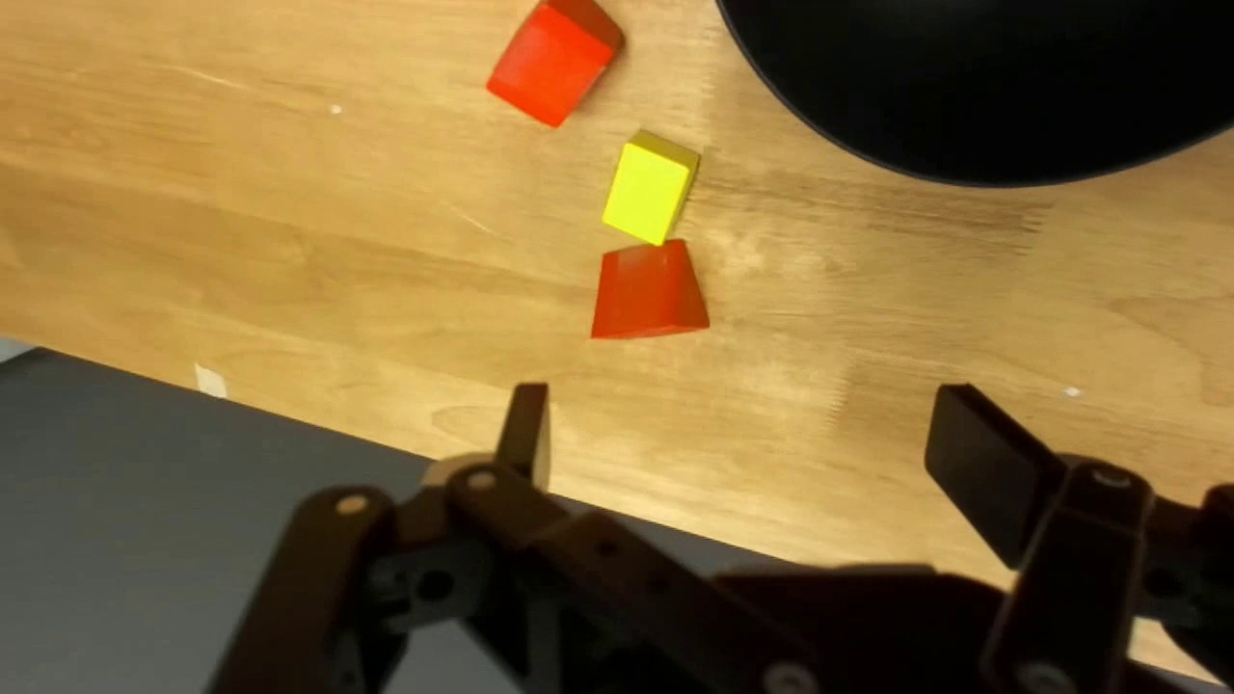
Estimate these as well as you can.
I'm curious how wide the yellow block is.
1.2 in
